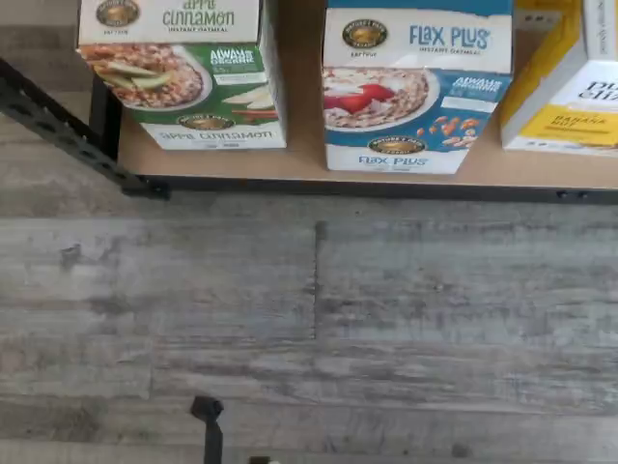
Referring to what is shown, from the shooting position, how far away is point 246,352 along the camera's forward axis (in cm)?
63.9

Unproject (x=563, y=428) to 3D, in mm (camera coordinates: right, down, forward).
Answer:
(256, 193, 610)

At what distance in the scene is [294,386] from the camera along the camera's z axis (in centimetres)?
63.1

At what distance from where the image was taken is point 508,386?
2.027ft

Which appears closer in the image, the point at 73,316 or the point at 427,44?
the point at 427,44

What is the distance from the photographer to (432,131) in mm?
467

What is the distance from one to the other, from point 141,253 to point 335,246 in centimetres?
22.1

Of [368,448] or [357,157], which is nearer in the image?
[357,157]

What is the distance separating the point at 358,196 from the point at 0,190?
1.365 ft

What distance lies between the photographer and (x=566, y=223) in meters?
0.641

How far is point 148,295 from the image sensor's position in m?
0.655

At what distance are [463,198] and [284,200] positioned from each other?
198 mm

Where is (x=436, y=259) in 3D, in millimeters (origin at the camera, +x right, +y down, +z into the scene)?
(132, 19, 641)

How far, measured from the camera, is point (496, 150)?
579 mm

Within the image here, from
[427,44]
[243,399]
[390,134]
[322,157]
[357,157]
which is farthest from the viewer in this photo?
[243,399]

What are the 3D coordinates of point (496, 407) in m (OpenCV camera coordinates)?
(0.189, 0.173, 0.616)

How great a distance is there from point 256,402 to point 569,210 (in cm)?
40.1

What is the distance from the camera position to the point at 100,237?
2.190 ft

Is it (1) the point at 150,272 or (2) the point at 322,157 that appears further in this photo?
(1) the point at 150,272

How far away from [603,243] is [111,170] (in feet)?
1.699

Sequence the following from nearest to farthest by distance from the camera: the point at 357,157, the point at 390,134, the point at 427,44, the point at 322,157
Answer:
the point at 427,44
the point at 390,134
the point at 357,157
the point at 322,157

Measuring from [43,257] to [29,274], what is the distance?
0.024m

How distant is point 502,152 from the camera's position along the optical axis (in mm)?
578
